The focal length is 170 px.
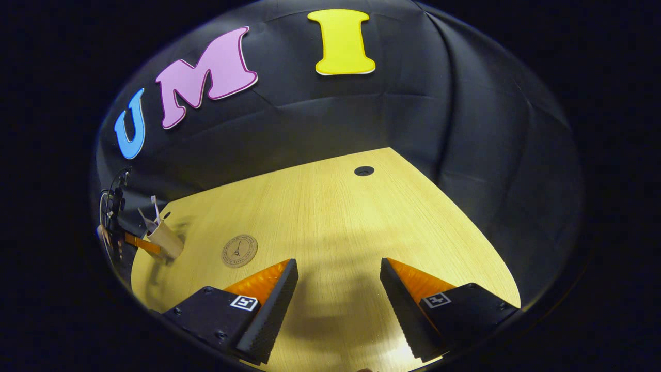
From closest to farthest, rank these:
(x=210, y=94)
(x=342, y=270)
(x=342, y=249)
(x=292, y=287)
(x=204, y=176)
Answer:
1. (x=292, y=287)
2. (x=342, y=270)
3. (x=342, y=249)
4. (x=210, y=94)
5. (x=204, y=176)

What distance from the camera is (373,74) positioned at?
13.20 inches

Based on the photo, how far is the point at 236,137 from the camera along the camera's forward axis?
1.338ft

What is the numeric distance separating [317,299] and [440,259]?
0.609ft

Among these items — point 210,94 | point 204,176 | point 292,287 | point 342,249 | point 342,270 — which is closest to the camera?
point 292,287

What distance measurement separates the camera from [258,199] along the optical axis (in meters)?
0.40

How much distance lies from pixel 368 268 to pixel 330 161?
0.38 metres

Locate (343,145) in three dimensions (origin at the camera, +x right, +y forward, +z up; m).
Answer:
(0.036, 0.496, 0.158)

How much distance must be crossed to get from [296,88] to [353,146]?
0.867ft

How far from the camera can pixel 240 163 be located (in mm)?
480

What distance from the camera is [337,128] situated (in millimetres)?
450

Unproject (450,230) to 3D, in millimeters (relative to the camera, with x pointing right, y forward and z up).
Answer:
(200, 219, -77)

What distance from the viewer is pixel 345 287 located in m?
0.19

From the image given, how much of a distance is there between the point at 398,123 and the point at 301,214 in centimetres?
41.7

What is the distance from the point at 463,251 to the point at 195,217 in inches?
25.58

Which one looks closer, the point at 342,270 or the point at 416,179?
the point at 342,270

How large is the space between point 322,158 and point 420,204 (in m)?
0.34

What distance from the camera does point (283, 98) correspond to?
0.36m

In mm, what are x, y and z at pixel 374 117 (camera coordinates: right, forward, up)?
(127, 434, 245)

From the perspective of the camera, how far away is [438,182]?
0.53m

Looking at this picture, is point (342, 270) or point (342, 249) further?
point (342, 249)

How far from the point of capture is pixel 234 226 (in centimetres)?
32.8

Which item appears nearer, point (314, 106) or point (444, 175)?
point (314, 106)
